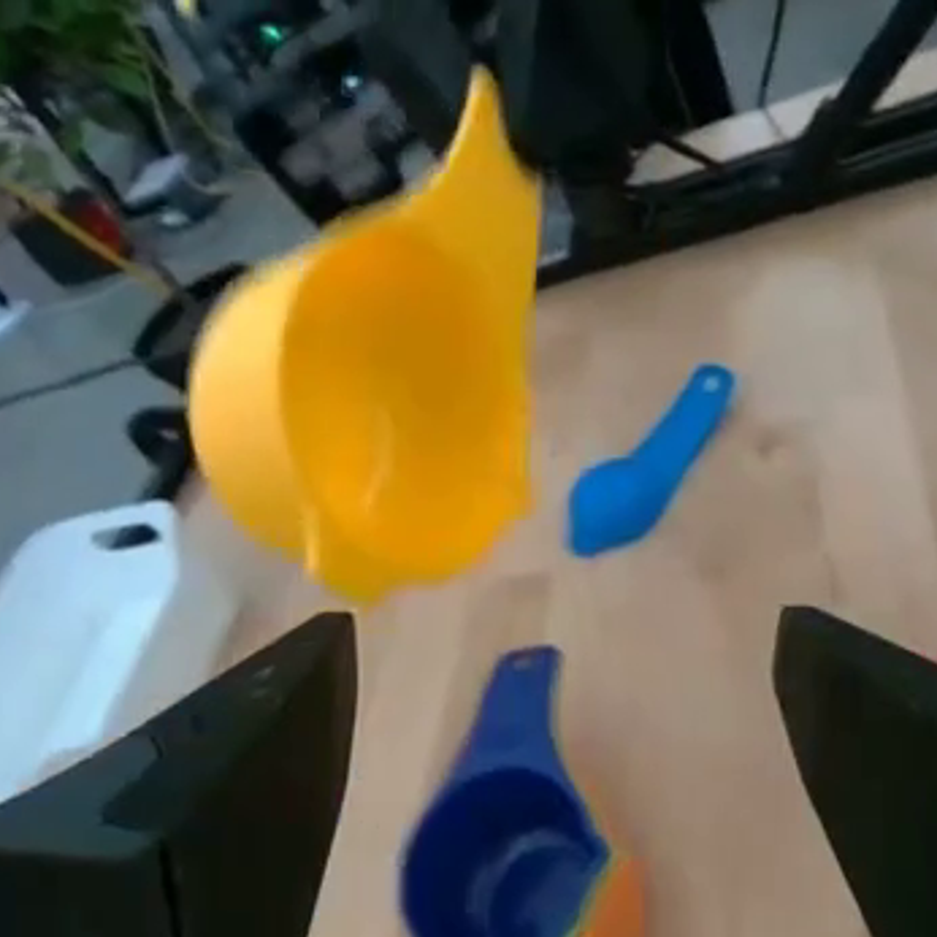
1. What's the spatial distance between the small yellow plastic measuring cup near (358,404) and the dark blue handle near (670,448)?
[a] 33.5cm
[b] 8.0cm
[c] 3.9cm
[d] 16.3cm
[a]
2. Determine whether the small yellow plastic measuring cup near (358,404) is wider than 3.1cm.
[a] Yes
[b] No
[a]
